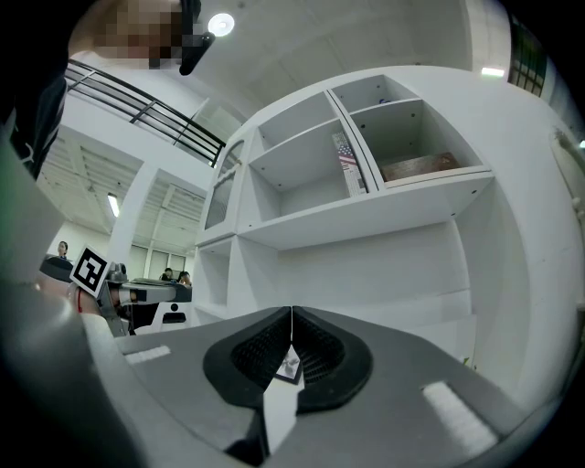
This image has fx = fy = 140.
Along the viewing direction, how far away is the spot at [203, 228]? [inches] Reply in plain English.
Estimated at 22.0 inches.
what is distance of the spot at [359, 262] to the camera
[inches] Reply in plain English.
Around 17.7 inches.
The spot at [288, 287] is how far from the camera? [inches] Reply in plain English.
The depth is 22.1 inches.
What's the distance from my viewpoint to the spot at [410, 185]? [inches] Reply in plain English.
Looks like 8.4 inches.
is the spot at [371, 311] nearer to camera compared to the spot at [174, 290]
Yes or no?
No.
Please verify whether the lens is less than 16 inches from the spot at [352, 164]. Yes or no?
Yes.
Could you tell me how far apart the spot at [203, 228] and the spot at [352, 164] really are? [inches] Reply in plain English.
It's about 24.5 inches.
